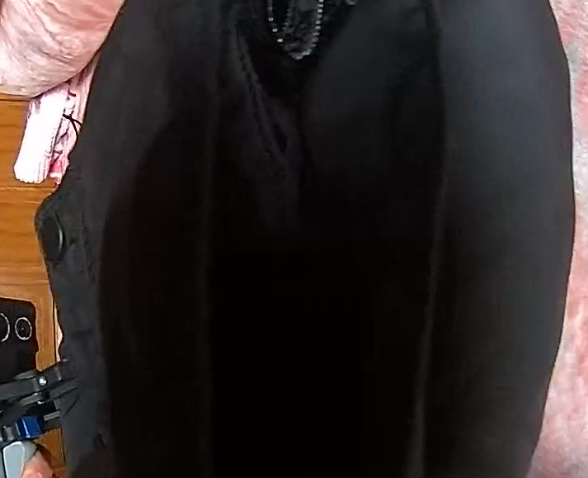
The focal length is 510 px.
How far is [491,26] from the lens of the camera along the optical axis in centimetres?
8.3

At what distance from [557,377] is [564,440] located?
1.7cm

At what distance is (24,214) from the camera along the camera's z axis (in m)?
1.914

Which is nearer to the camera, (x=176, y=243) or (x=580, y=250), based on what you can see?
(x=176, y=243)

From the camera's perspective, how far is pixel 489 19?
8.3cm

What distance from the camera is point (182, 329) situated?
0.075 m

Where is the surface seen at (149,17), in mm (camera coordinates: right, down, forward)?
(-25, -39, 81)

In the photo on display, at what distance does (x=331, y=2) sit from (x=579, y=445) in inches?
4.61

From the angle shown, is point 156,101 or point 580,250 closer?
point 156,101

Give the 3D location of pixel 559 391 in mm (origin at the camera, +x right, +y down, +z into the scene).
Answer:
(68, 38, 113)

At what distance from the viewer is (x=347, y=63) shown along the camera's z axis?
3.53 inches

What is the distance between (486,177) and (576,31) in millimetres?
67

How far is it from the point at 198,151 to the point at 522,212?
5.4 cm

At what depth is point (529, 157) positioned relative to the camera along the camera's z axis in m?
0.080

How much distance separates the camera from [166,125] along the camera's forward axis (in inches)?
3.07

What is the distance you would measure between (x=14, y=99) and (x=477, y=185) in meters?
2.320

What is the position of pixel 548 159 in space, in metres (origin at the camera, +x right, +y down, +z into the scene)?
(0.045, -0.015, 0.081)

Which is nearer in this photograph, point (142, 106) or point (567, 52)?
point (142, 106)

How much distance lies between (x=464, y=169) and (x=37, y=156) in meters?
1.057

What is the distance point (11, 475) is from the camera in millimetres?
316

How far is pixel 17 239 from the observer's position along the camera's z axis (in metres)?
1.891
